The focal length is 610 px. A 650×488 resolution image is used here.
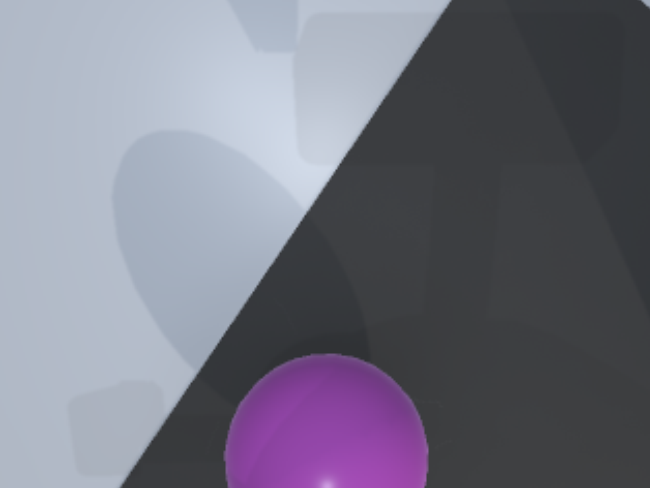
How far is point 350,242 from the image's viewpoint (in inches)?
7.22

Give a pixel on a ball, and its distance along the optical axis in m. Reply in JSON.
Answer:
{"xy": [326, 460], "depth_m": 0.140}

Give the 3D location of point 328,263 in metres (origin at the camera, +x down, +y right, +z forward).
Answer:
(0.007, 0.001, 0.185)

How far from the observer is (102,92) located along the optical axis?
0.174 meters

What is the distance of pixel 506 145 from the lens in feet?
0.582

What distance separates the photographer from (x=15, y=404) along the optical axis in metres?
0.195

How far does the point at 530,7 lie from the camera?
0.169 meters

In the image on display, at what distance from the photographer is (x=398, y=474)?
145 mm

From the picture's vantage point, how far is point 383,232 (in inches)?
7.19

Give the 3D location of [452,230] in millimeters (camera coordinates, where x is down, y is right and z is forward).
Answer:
(-3, 39, 183)

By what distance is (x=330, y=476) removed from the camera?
140mm
